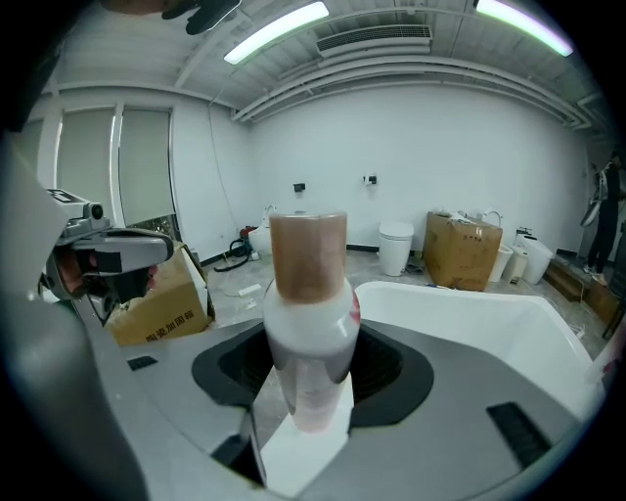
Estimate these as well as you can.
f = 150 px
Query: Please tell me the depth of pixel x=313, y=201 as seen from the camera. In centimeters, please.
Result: 232cm
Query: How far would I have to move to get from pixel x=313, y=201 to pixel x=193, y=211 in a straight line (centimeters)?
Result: 189cm
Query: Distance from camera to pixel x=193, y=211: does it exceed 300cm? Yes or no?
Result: No
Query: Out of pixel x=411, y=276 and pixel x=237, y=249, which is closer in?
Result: Pixel x=411, y=276
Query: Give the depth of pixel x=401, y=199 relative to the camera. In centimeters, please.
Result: 175cm
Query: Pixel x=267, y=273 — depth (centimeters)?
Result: 177cm
